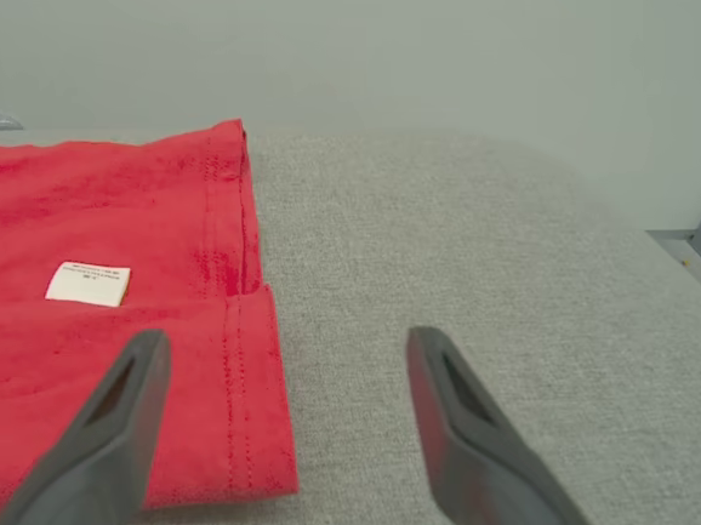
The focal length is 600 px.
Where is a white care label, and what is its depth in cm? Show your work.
Pixel: (85, 283)
Endpoints: (50, 279), (126, 288)
Size in pixels = √((126 − 50)² + (288 − 279)²) = 77 px
Real size ≈ 3.0 cm
Depth = focal length × real size / size in pixels = 600 × 3.0 / 77 = 23.4 cm
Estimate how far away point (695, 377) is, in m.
0.234
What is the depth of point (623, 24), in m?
0.648
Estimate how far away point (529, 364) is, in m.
0.229
